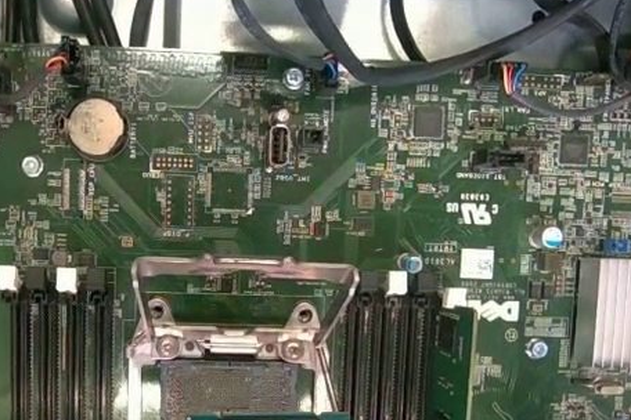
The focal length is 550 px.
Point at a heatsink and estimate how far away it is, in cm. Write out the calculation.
Position in the image: (630, 296)
Edges: (626, 259), (626, 369)
Span in pixels = 369 − 259 = 110 px
Physical span ≈ 4.3 cm
Depth = focal length × physical span ÷ span in pixels = 550 × 4.3 ÷ 110 = 21.5 cm
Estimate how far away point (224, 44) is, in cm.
21.5
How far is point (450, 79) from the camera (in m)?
0.207
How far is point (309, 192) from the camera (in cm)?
20.8
